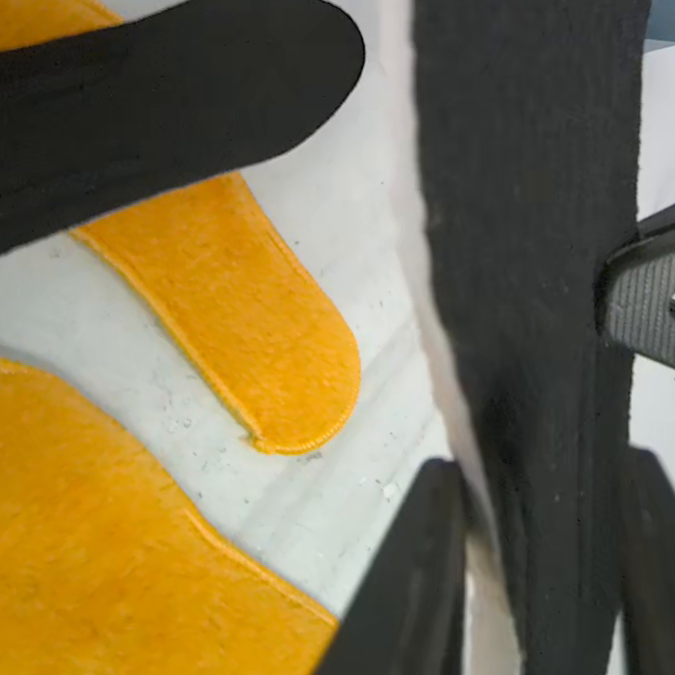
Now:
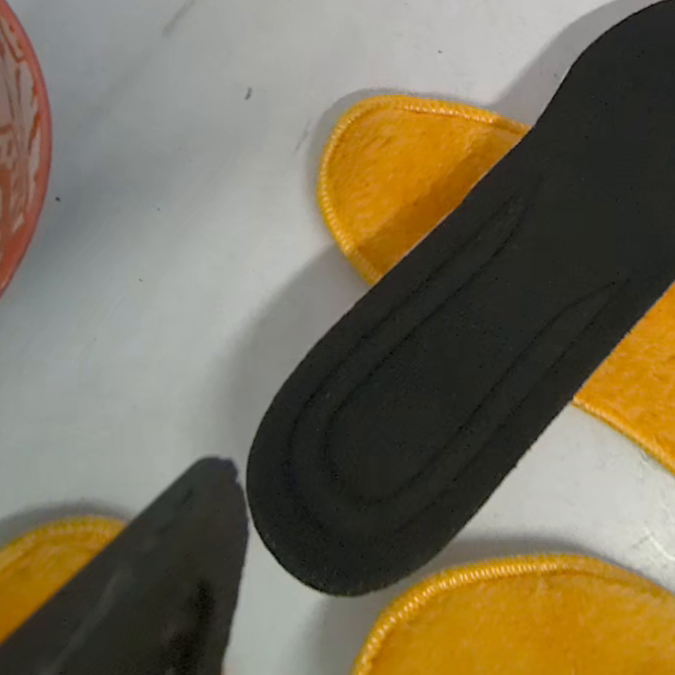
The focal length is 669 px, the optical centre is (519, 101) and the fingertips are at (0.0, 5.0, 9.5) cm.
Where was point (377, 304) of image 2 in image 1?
out of view
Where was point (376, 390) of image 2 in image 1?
out of view
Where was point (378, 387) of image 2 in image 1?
out of view
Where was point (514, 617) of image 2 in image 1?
out of view
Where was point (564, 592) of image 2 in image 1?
[16, 389]
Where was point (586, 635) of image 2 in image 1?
[25, 432]
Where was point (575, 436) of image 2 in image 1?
[84, 279]
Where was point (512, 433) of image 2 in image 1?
[9, 230]
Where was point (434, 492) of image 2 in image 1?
out of view
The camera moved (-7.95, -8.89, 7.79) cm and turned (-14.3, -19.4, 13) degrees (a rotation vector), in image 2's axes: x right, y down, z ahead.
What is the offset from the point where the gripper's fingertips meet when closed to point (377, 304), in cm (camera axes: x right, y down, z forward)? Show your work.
In image 1: out of view, so can't triangulate
Estimated depth ≈ 19.9 cm
Right of the camera ≈ -4.3 cm
Down from the camera ≈ 5.7 cm
From the fingertips = (right, down, depth) - fingertips = (-4.3, 5.7, 19.9) - (0.0, 5.0, 9.5) = (-4.3, 0.7, 10.4) cm
Between the fingers? no
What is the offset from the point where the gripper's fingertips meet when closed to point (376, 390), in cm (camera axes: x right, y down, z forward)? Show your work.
In image 1: out of view, so can't triangulate
Estimated depth ≈ 19.5 cm
Right of the camera ≈ -4.2 cm
Down from the camera ≈ 7.9 cm
From the fingertips = (right, down, depth) - fingertips = (-4.2, 7.9, 19.5) - (0.0, 5.0, 9.5) = (-4.2, 2.9, 10.0) cm
Between the fingers? no
